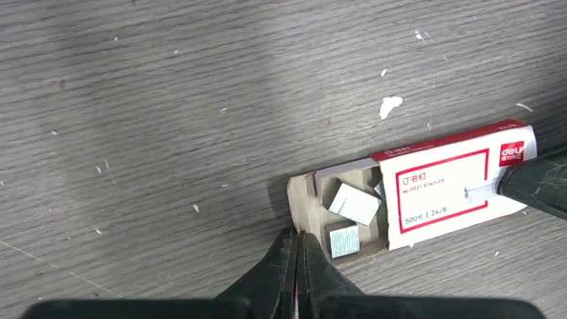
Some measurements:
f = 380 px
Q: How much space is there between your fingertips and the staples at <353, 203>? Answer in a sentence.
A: Right now, the staples at <353, 203> is 1.1 inches from the gripper tips.
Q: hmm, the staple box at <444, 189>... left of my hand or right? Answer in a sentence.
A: For alignment with the staple box at <444, 189>, the direction of travel is right.
